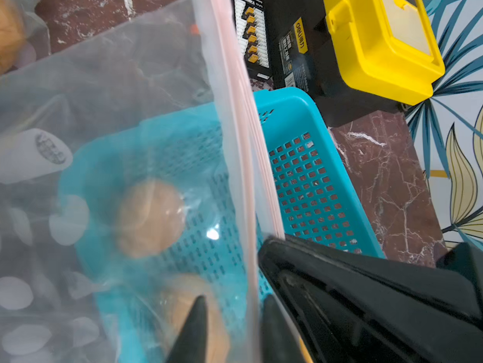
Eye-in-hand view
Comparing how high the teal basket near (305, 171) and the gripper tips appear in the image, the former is higher.
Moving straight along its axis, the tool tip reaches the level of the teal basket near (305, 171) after 21.6 centimeters.
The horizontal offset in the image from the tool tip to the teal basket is 8.9 centimeters to the right.
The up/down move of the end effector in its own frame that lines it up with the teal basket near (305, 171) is 7.2 centimeters down.
